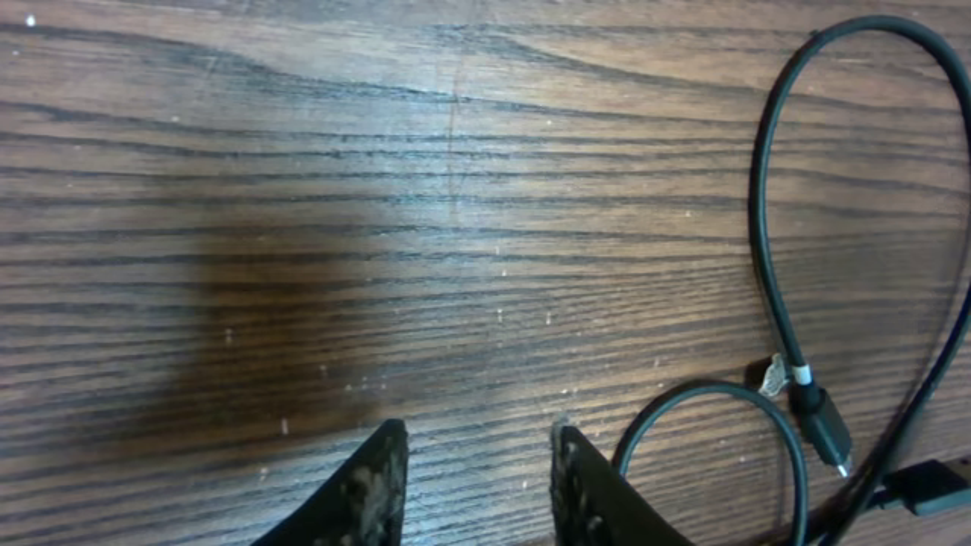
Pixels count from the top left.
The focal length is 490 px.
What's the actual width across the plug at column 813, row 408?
My estimate is 1.3 cm.
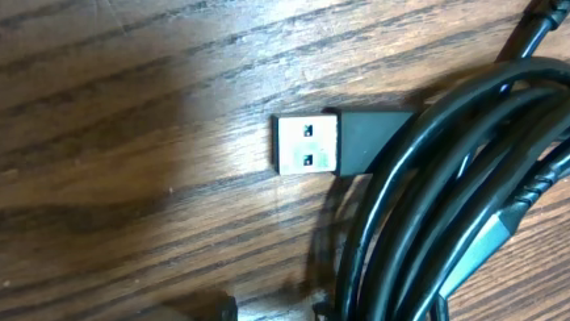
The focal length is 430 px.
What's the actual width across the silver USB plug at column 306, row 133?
My estimate is 1.4 cm.
